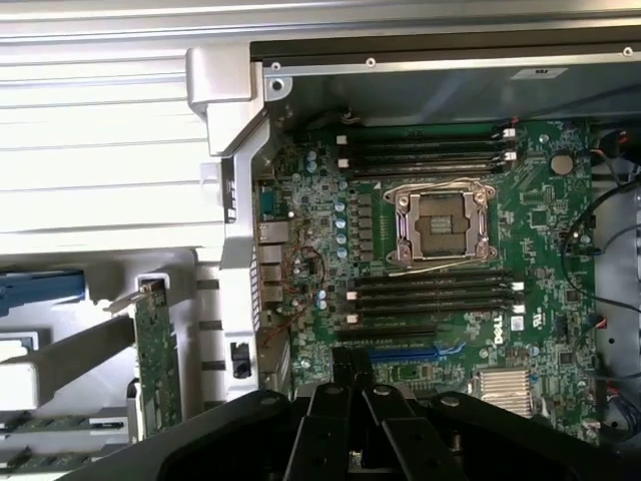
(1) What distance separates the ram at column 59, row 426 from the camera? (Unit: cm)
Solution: Roughly 36 cm from the viewpoint.
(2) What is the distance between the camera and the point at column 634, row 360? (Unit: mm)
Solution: Close to 366 mm.
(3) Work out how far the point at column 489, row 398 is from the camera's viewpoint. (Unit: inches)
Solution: 14 in, roughly.
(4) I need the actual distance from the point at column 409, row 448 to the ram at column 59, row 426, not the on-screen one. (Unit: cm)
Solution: Looks like 40 cm.
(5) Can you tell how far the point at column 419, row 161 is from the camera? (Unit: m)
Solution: The camera is 0.36 m from the point at column 419, row 161.
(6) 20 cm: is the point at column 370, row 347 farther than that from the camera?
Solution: Yep.
